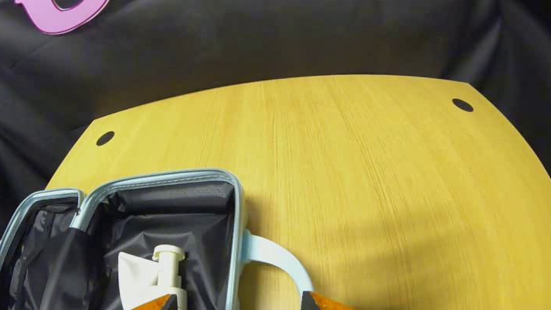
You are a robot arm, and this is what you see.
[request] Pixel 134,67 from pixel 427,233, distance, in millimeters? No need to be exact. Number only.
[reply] 695
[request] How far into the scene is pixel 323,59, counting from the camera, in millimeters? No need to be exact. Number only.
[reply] 549
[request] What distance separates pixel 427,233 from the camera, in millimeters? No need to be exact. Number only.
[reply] 256
